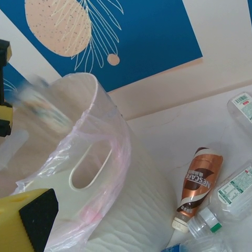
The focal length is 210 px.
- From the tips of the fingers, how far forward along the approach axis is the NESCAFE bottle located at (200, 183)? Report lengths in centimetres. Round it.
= 23
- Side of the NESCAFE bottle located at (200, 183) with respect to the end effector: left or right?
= right
